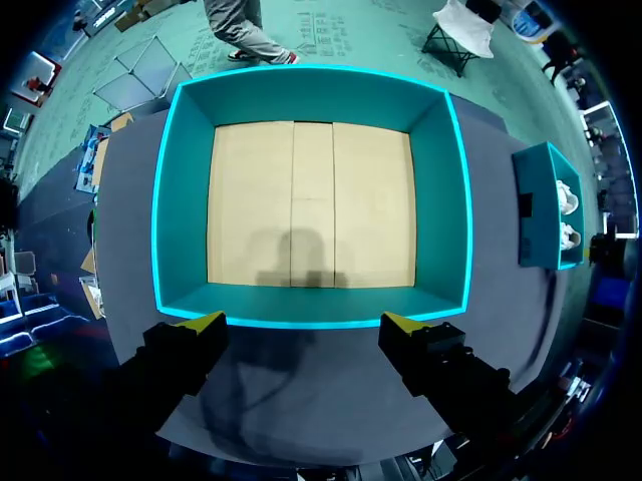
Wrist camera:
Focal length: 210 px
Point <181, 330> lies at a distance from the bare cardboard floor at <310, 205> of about 28.4 centimeters.
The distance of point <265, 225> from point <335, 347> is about 24.2 centimeters.
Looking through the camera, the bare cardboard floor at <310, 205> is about 33.1 centimeters away.
